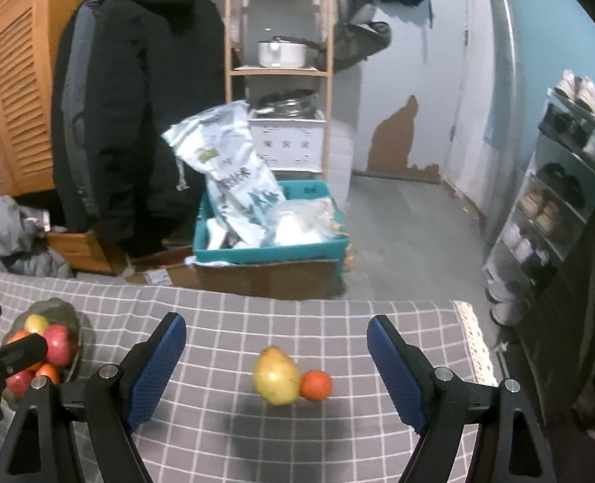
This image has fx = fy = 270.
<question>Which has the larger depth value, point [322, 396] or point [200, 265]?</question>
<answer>point [200, 265]</answer>
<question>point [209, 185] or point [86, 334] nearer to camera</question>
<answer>point [86, 334]</answer>
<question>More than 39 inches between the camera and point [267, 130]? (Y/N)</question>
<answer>N</answer>
